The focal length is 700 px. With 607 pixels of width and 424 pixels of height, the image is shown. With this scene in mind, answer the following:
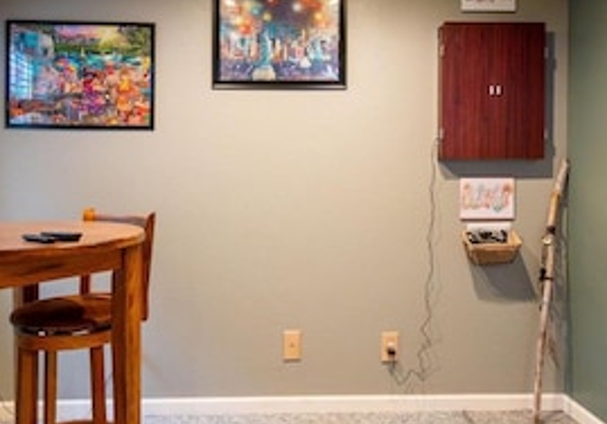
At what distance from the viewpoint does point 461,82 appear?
132 inches

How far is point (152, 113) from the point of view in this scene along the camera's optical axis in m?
3.34

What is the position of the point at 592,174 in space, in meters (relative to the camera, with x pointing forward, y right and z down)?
(3.20, 1.32, -0.17)

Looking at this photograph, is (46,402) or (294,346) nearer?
(46,402)

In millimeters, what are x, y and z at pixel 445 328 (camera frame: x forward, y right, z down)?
(3448, 703, 577)

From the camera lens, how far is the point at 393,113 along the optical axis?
3400 millimetres

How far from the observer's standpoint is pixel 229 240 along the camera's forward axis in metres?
3.38

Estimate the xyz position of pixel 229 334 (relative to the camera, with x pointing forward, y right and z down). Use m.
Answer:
(3.39, -0.36, 0.60)

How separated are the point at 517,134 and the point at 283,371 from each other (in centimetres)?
162

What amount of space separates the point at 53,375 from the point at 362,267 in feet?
5.10

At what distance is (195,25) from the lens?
10.9 ft

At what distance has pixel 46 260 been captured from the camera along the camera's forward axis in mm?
1757

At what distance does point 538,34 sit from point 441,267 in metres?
1.21

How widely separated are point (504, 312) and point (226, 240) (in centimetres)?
141

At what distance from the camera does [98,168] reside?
3.33 meters

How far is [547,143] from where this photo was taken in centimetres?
343

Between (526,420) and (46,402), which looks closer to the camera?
(46,402)

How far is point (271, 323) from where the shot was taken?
340 cm

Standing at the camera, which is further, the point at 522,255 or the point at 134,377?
the point at 522,255

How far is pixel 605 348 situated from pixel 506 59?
4.63 feet

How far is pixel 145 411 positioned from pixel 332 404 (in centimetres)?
91
